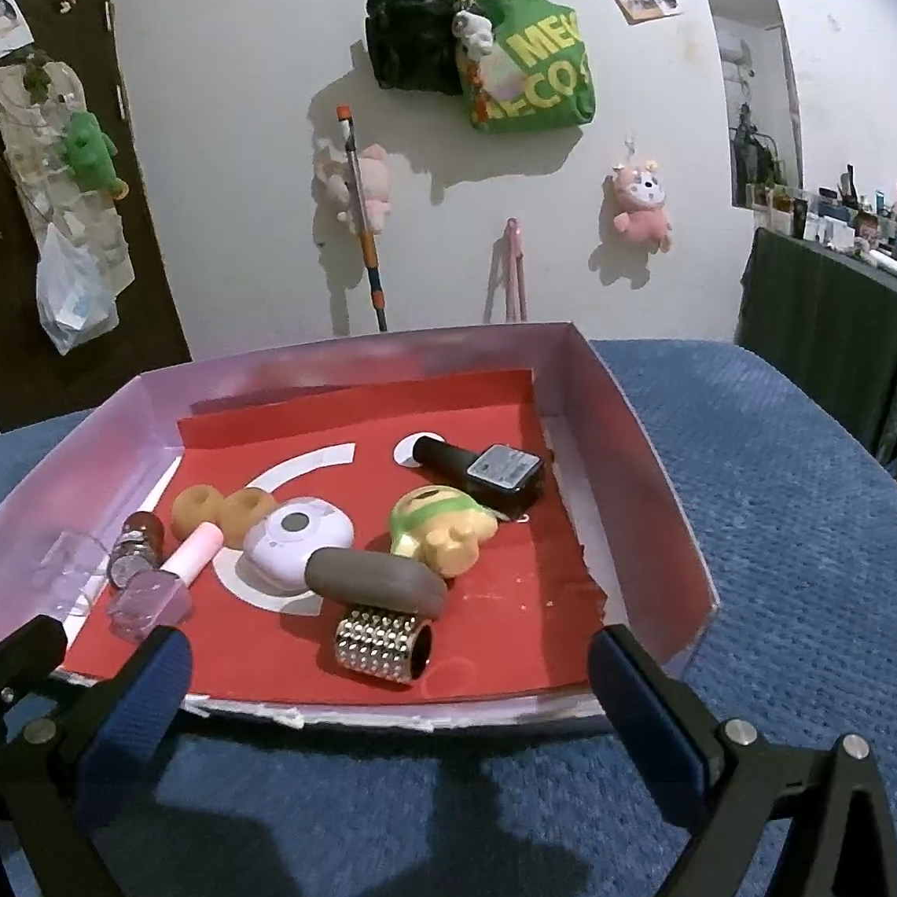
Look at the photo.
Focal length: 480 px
Compute the depth of the green-and-yellow toy @ (442,532) in camera coordinates.
7.5 inches
Can you estimate how wide the gold studded cylinder @ (384,644) actually is?
1.4 inches
Farther one, the gold studded cylinder @ (384,644) or the dark bottle @ (486,467)?
the dark bottle
Give me the depth of the brown case @ (376,581).
6.5 inches
What's the distance to the purple nail polish bottle @ (156,593) from the camera position?
8.0 inches
Compute the depth of the shallow pink-walled tray @ (647,450) in camera coordinates.
6.2 inches
